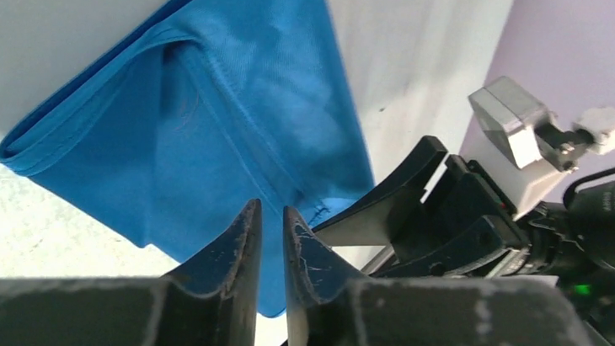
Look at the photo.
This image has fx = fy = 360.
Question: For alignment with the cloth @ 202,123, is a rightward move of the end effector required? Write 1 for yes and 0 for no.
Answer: 0

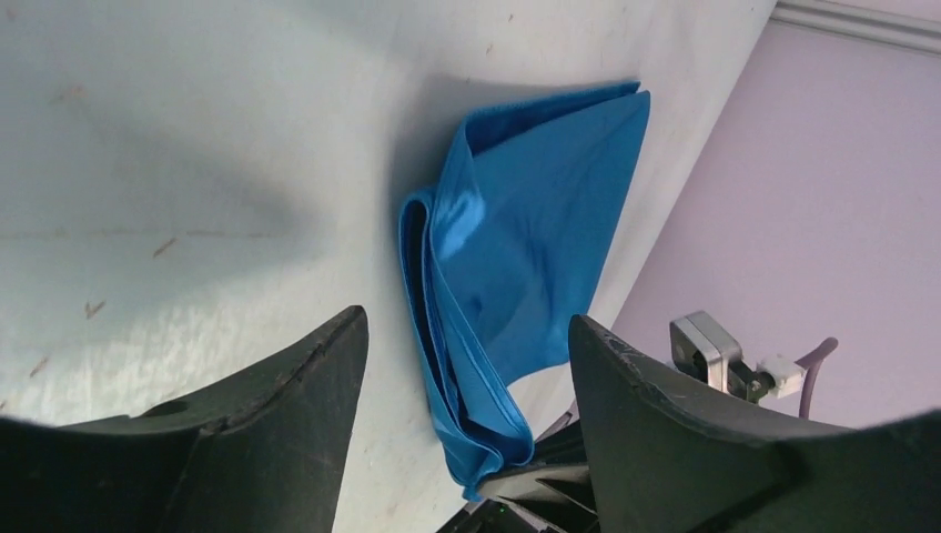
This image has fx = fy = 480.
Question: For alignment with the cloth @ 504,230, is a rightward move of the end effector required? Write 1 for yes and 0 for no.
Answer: 1

